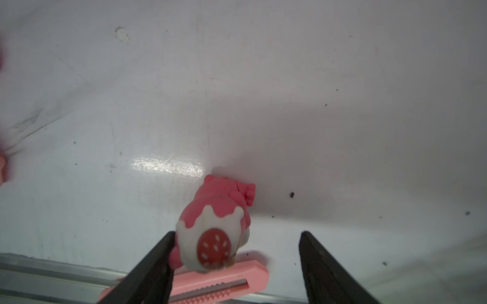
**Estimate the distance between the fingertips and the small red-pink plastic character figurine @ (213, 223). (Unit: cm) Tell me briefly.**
It's 3.4 cm.

